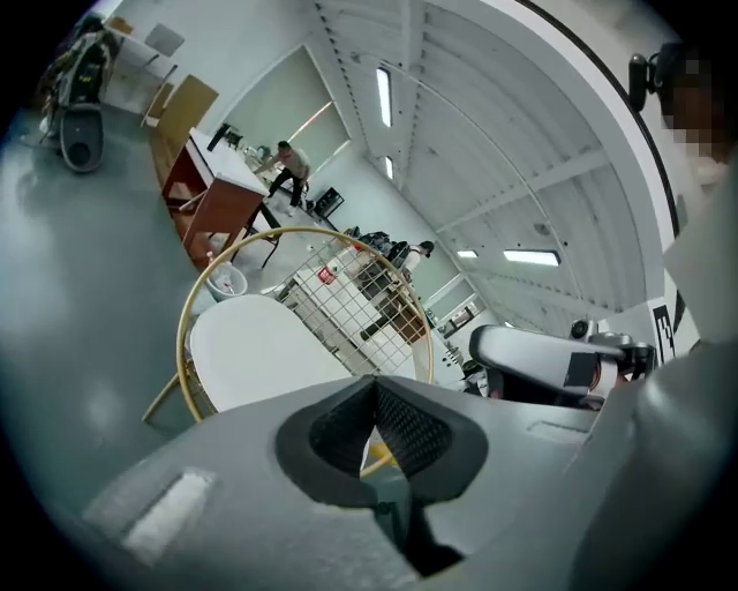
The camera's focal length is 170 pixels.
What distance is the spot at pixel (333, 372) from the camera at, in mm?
about 393 millimetres
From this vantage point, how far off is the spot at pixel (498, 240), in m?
about 2.84 metres
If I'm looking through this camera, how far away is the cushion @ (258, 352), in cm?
about 27 centimetres
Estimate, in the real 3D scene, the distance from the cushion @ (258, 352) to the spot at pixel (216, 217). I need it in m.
about 0.96 metres
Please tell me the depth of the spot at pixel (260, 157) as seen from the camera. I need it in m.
about 2.73 metres
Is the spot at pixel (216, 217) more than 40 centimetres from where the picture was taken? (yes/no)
yes
